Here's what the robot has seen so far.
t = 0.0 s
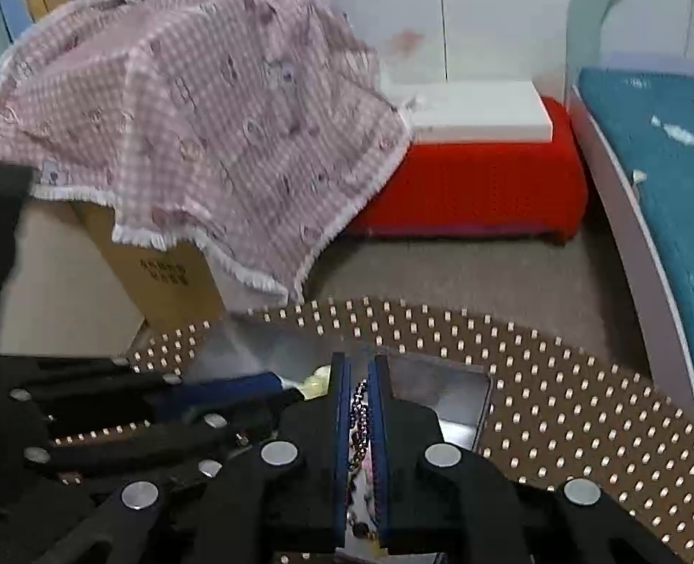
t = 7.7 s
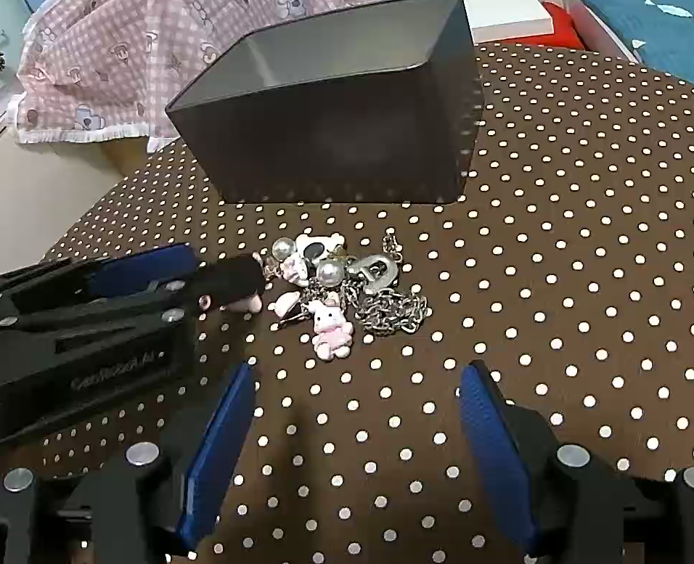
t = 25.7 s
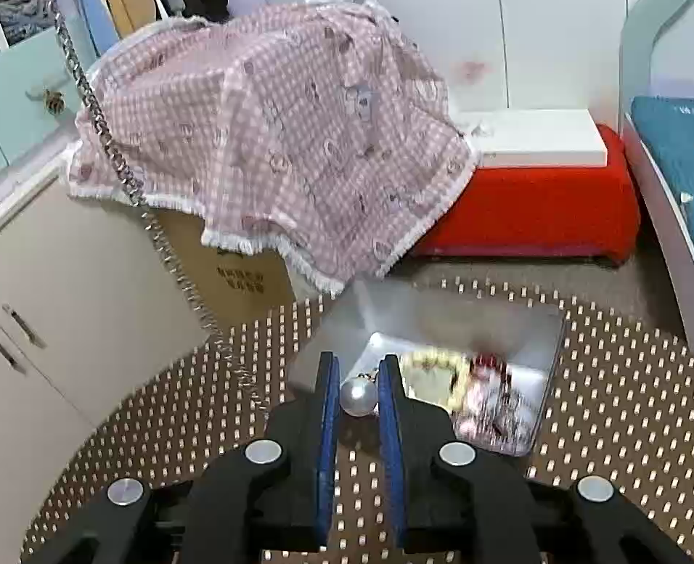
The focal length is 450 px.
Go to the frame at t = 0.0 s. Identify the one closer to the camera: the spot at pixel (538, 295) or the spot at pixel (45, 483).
The spot at pixel (45, 483).
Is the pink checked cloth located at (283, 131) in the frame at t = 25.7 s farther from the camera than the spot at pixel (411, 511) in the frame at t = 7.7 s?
Yep.
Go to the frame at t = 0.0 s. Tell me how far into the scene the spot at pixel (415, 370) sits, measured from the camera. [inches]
8 inches.
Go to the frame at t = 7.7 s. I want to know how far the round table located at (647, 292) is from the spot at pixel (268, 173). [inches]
7 inches.
